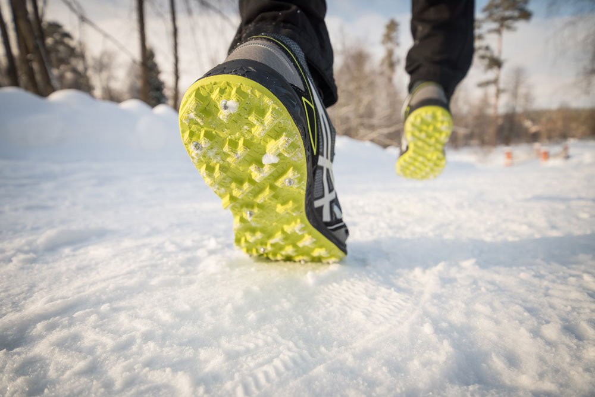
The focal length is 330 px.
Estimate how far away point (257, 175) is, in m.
0.347
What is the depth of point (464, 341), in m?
0.288
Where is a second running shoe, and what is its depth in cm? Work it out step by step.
Pixel: (424, 133)
Endpoints: (418, 178), (430, 81)
Apparent span = √((430 − 418)² + (178 − 81)²) = 98 px
Real span ≈ 18.8 cm
Distance from the camera = focal length × real span ÷ apparent span = 330 × 18.8 ÷ 98 = 63.3 cm
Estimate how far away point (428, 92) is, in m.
0.636
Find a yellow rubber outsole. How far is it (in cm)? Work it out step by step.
Pixel: (253, 167)
Endpoints: (206, 78), (303, 260)
Apparent span = √((303 − 206)² + (260 − 78)²) = 206 px
Real span ≈ 21.2 cm
Distance from the camera = focal length × real span ÷ apparent span = 330 × 21.2 ÷ 206 = 34.0 cm
